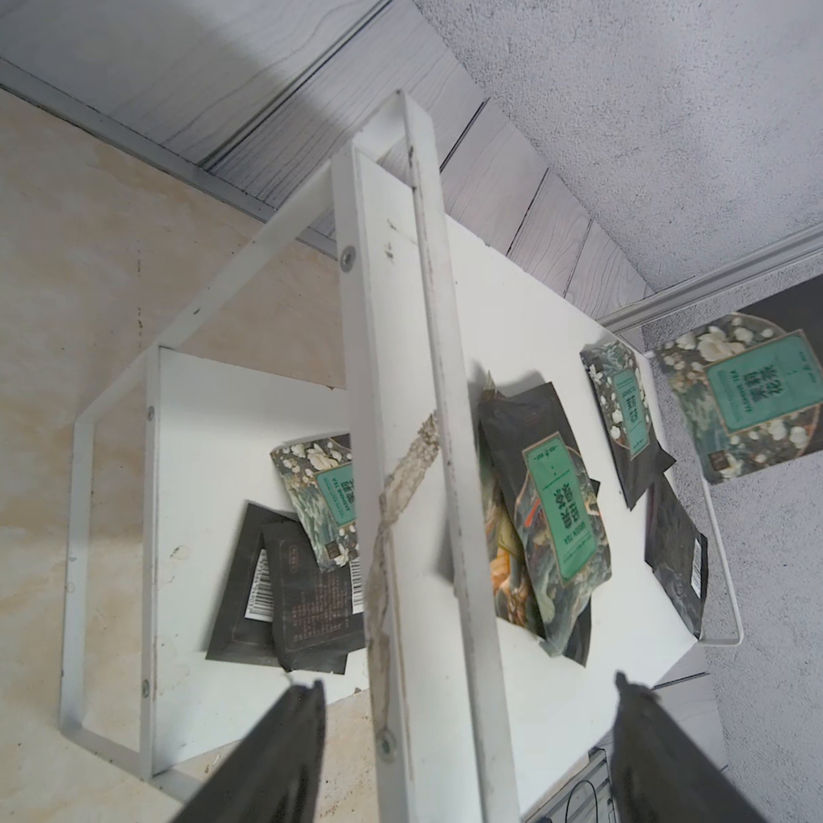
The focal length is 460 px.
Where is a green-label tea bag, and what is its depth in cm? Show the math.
Location: (644, 461)
Opposite edges: (607, 344), (651, 486)
Size in the image = √((651 - 607)² + (486 - 344)²) = 149 px
Actual size ≈ 8.5 cm
Depth = focal length · actual size / size in the image = 460 · 8.5 / 149 = 26.2 cm
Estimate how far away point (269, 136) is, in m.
0.43
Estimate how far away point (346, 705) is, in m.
0.46
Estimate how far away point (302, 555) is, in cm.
27.6
